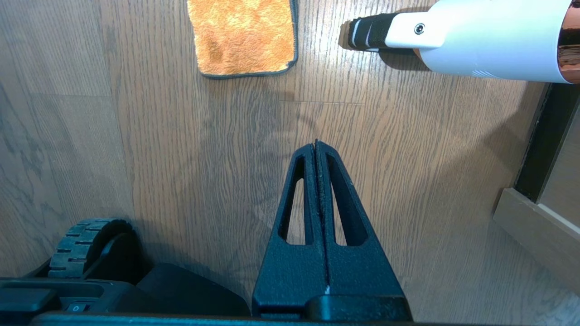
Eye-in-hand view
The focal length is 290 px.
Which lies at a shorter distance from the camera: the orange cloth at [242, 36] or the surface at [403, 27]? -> surface at [403, 27]
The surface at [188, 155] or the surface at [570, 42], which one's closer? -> surface at [570, 42]
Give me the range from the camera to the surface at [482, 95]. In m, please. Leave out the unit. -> 0.420
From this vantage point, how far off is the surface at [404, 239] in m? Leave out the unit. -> 0.512
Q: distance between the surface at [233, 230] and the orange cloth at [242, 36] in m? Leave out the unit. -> 0.316
